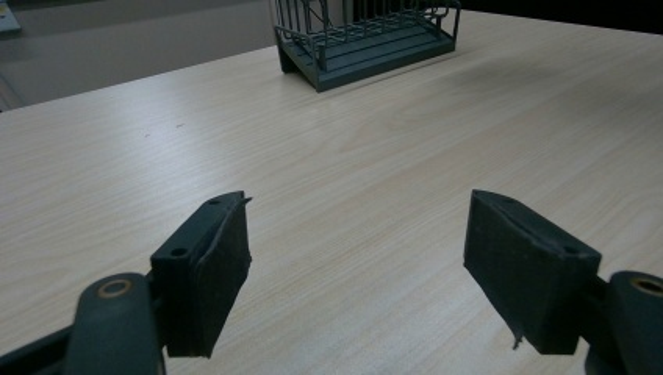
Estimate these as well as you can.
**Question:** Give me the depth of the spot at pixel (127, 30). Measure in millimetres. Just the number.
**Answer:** 1403

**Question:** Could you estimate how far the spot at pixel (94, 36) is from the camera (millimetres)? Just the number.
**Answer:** 1345

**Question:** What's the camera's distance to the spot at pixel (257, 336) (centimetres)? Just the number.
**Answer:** 16.3

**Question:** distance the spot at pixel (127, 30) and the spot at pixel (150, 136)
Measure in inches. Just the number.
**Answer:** 55.0

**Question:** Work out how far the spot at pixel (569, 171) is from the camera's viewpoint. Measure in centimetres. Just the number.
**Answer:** 24.8

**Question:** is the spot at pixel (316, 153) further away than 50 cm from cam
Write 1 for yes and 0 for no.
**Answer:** 0

